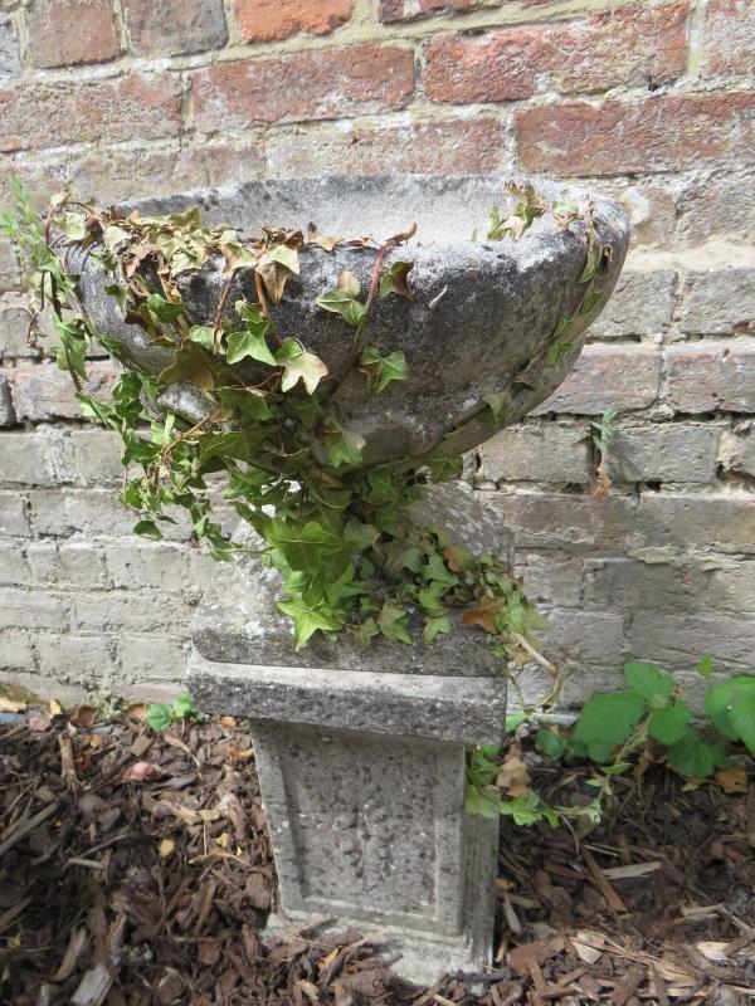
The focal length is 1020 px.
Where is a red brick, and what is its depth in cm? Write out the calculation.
Location: (390, 150)
Edge pixels: (267, 155), (503, 145)
Apparent span = √((503 - 267)² + (155 - 145)²) = 236 px
Actual span ≈ 22.6 cm
Depth = focal length · actual span / apparent span = 1020 · 22.6 / 236 = 97.7 cm
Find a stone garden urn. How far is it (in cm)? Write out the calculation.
Location: (386, 697)
Edge pixels: (361, 929), (412, 181)
Apparent span = √((412 - 361)² + (929 - 181)²) = 750 px
Actual span ≈ 58.5 cm
Depth = focal length · actual span / apparent span = 1020 · 58.5 / 750 = 79.6 cm
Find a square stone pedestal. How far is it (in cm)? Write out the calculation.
Location: (365, 766)
Edge pixels: (252, 558), (456, 970)
Apparent span = √((456 - 252)² + (970 - 558)²) = 460 px
Actual span ≈ 38.9 cm
Depth = focal length · actual span / apparent span = 1020 · 38.9 / 460 = 86.3 cm
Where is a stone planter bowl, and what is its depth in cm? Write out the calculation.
Location: (443, 318)
Edge pixels: (84, 281), (602, 307)
Apparent span = √((602 - 84)² + (307 - 281)²) = 519 px
Actual span ≈ 32.8 cm
Depth = focal length · actual span / apparent span = 1020 · 32.8 / 519 = 64.5 cm
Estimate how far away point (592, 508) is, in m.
1.06
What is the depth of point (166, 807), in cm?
113.3
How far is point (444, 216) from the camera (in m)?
0.82
